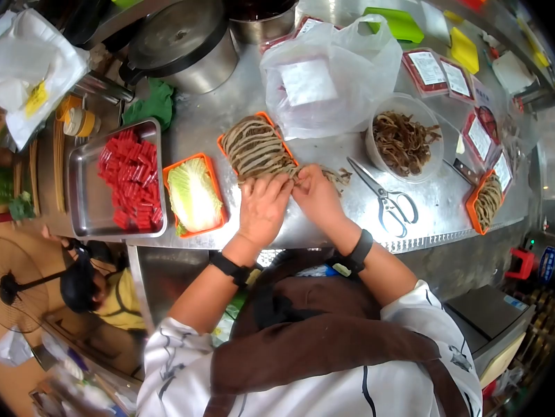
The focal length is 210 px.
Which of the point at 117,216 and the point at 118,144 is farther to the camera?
the point at 117,216

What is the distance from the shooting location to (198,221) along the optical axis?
0.424m

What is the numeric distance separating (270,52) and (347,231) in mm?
376

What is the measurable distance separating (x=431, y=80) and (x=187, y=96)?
26.07 inches

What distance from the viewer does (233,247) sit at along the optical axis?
35.0 cm

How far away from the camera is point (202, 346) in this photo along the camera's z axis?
9.70 inches

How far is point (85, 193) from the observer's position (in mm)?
471

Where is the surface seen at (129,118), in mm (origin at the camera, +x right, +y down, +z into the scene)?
(-404, -248, 443)

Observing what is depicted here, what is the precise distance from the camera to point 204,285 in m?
0.312

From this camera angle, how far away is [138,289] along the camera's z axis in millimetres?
580

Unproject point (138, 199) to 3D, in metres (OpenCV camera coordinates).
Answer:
(-0.341, -0.021, 0.446)

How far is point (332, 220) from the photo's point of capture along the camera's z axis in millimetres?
338

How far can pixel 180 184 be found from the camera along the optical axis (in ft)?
1.354

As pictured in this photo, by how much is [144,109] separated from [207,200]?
0.304m

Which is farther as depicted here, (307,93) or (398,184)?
(398,184)

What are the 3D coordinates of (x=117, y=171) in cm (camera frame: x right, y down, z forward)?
(-42.4, -9.6, 44.5)

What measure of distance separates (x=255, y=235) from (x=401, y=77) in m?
0.530

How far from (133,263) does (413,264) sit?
1520 millimetres

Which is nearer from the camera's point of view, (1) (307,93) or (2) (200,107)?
(1) (307,93)

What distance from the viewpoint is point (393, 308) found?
0.274 meters

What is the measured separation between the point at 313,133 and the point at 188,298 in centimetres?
38.7
